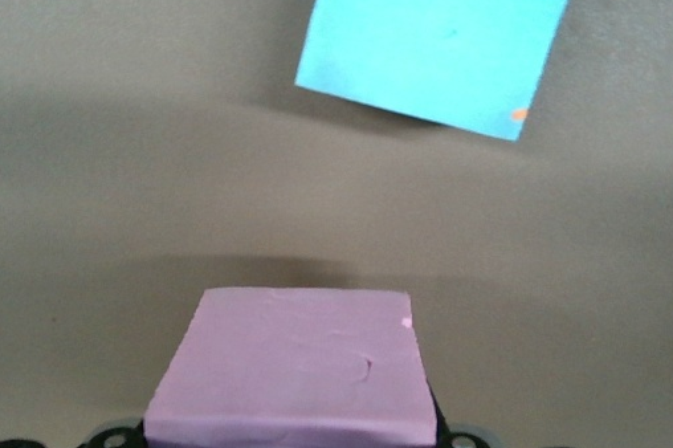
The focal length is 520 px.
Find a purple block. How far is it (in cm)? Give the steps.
Position in the image: (292, 412)
Opposite edges: (149, 406), (432, 406)
Apparent span = 432 - 149 = 283 px
True span ≈ 6.2 cm
Depth = focal length · true span / apparent span = 520 · 6.2 / 283 = 11.4 cm
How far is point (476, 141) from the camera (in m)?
0.19
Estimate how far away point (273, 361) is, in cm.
12.3
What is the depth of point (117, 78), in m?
0.18
